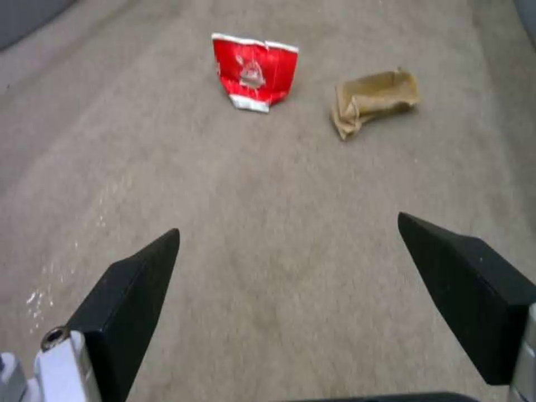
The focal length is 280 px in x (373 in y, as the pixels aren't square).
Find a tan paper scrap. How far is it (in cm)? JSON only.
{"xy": [372, 99], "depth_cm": 49.2}
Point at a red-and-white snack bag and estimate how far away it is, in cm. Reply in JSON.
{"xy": [253, 72], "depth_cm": 52.8}
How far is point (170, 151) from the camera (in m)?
0.476
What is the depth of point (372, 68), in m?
0.626
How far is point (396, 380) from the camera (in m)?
0.292
